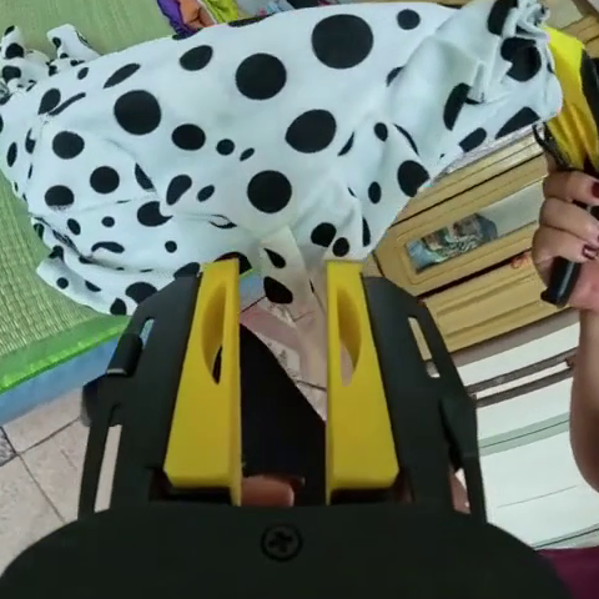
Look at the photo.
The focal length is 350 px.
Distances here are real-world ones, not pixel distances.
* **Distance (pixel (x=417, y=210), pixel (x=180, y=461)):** 1.808 metres
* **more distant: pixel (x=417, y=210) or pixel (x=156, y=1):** pixel (x=417, y=210)
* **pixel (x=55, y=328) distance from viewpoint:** 0.231 metres
